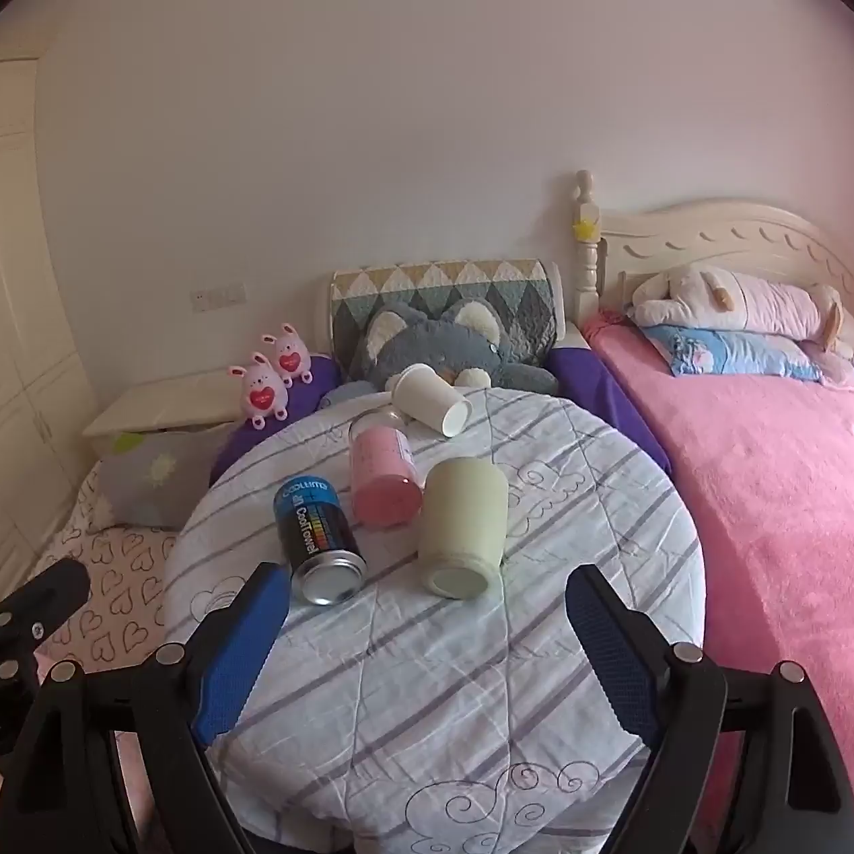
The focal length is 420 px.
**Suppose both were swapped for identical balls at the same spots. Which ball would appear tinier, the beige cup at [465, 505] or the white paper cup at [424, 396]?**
the white paper cup

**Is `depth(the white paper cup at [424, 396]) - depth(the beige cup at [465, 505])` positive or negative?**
positive

